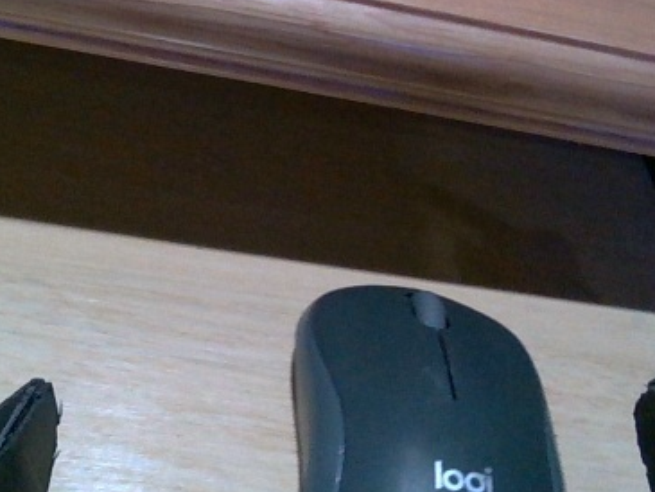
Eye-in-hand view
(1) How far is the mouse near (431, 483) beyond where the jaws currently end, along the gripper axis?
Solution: Along where the gripper points, the separation between its tips and the mouse near (431, 483) is 1.5 cm.
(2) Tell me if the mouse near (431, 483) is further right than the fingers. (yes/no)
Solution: Yes.
